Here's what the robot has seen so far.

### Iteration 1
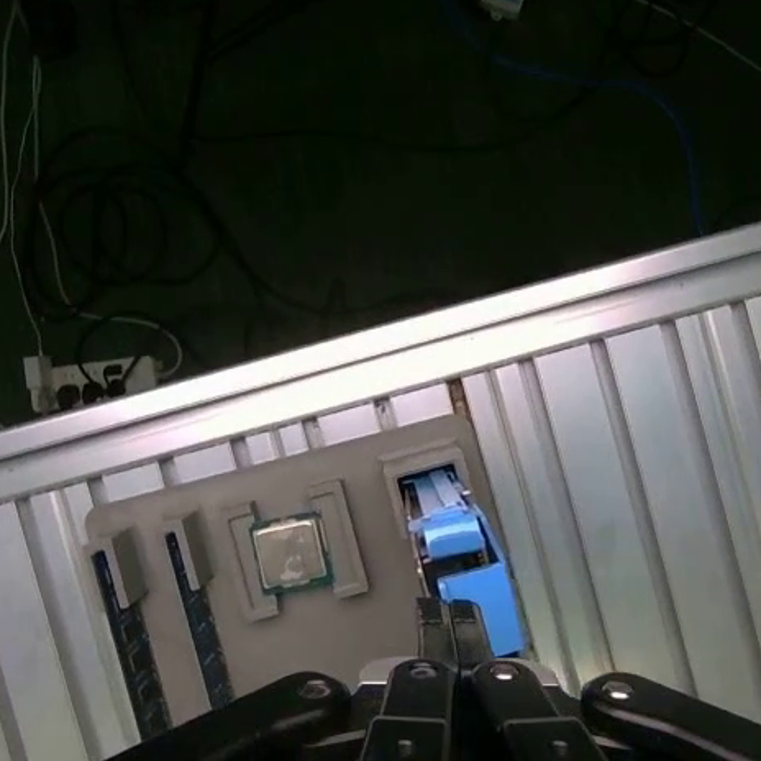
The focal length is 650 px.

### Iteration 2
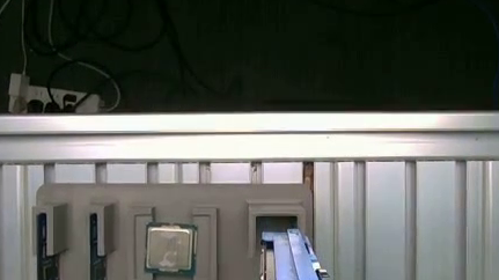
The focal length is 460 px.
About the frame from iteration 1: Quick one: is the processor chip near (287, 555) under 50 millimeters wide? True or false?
true
